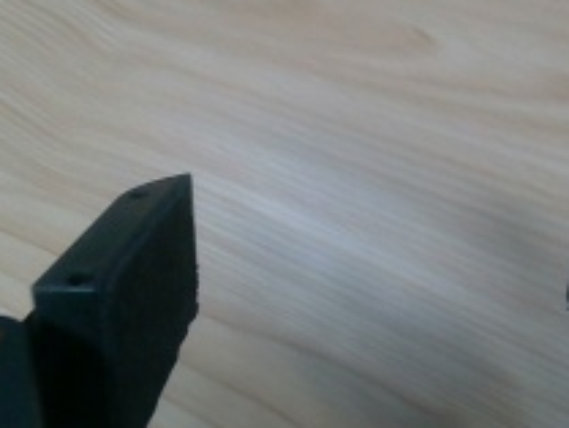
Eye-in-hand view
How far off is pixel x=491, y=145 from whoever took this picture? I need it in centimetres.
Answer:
Around 14.9 centimetres.
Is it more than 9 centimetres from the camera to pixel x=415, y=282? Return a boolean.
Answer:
True
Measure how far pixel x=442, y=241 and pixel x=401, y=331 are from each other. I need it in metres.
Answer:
0.024 metres or so.
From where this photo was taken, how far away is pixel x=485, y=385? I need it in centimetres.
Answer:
12.1 centimetres from the camera.
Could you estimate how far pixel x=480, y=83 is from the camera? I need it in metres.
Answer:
I'd say 0.160 metres.
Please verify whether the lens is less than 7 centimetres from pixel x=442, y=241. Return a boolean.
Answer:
False
